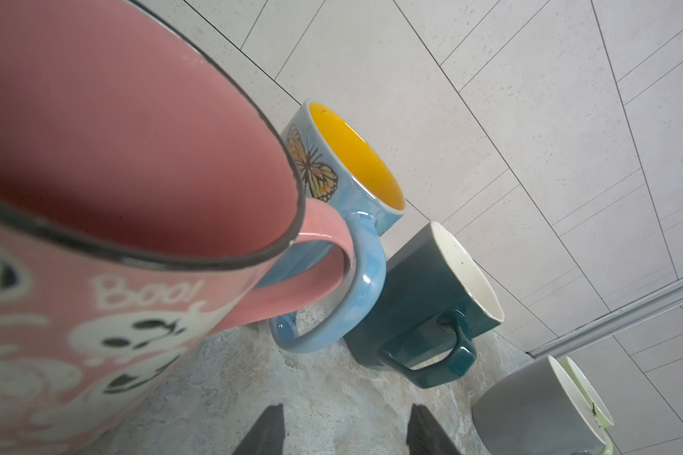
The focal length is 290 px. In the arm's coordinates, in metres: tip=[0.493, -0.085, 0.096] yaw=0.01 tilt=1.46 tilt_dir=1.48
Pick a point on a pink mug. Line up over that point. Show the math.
Pink mug: at (88, 99)
Where the gripper would land: below the image
Offset right in the image ≈ -0.110 m
Offset up in the image ≈ 0.053 m
Image right, in the arm's axes = (cos(yaw), sin(yaw)) = (cos(0.01), sin(0.01)) = (1.000, 0.010)
Image up, in the arm's axes = (-sin(yaw), cos(yaw)) = (-0.010, 1.000)
Move = offset right × image right + offset up × image up = -0.110 × (1.000, 0.010) + 0.053 × (-0.010, 1.000) = (-0.111, 0.052) m
Target = tip + move = (0.493, -0.085) + (-0.111, 0.052) = (0.382, -0.033) m
Length of the move = √((-0.111)² + 0.052²) = 0.123 m
Lined up already (within 0.02 m)? 0.123 ≥ 0.02, so no
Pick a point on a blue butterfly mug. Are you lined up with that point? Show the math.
Blue butterfly mug: at (343, 172)
Where the gripper would land: below the image
Offset right in the image ≈ -0.027 m
Offset up in the image ≈ 0.091 m
Image right, in the arm's axes = (cos(yaw), sin(yaw)) = (cos(0.01), sin(0.01)) = (1.000, 0.010)
Image up, in the arm's axes = (-sin(yaw), cos(yaw)) = (-0.010, 1.000)
Move = offset right × image right + offset up × image up = -0.027 × (1.000, 0.010) + 0.091 × (-0.010, 1.000) = (-0.028, 0.091) m
Target = tip + move = (0.493, -0.085) + (-0.028, 0.091) = (0.465, 0.006) m
Length of the move = √((-0.028)² + 0.091²) = 0.095 m
Lined up (within 0.02 m)? 0.095 ≥ 0.02, so no
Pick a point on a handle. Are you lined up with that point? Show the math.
Handle: at (446, 370)
Where the gripper would land: below the image
Offset right in the image ≈ 0.083 m
Offset up in the image ≈ 0.055 m
Image right, in the arm's axes = (cos(yaw), sin(yaw)) = (cos(0.01), sin(0.01)) = (1.000, 0.010)
Image up, in the arm's axes = (-sin(yaw), cos(yaw)) = (-0.010, 1.000)
Move = offset right × image right + offset up × image up = 0.083 × (1.000, 0.010) + 0.055 × (-0.010, 1.000) = (0.082, 0.056) m
Target = tip + move = (0.493, -0.085) + (0.082, 0.056) = (0.575, -0.029) m
Length of the move = √(0.082² + 0.056²) = 0.099 m
Lined up (within 0.02 m)? 0.099 ≥ 0.02, so no
